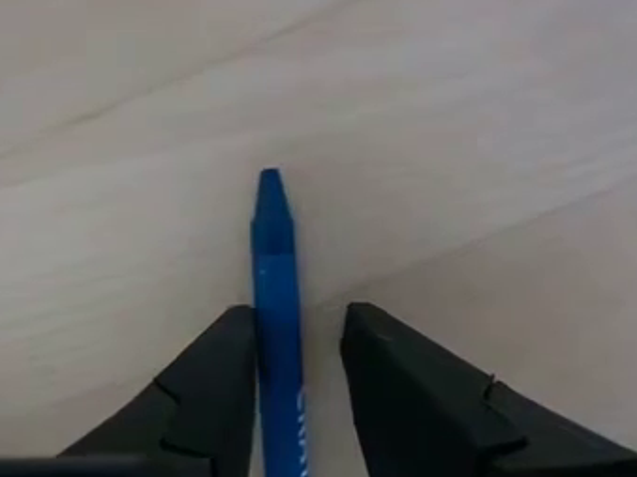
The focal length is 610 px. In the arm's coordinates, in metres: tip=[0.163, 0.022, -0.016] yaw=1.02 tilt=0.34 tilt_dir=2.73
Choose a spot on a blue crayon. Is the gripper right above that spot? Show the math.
Blue crayon: at (271, 231)
Where the gripper would land: (298, 337)
Gap right in the picture ≈ -0.005 m
Gap up in the picture ≈ 0.019 m
Picture right, in the arm's axes = (cos(yaw), sin(yaw)) = (cos(1.02), sin(1.02)) = (0.523, 0.852)
Picture up, in the arm's axes = (-sin(yaw), cos(yaw)) = (-0.852, 0.523)
Move = gap right × picture right + gap up × picture up = -0.005 × (0.523, 0.852) + 0.019 × (-0.852, 0.523) = (-0.019, 0.006) m
Goal = tip + move = (0.163, 0.022) + (-0.019, 0.006) = (0.144, 0.028) m
Distance to move = √((-0.019)² + 0.006²) = 0.01992 m
Lined up (within 0.02 m)? 0.01992 < 0.02, so yes
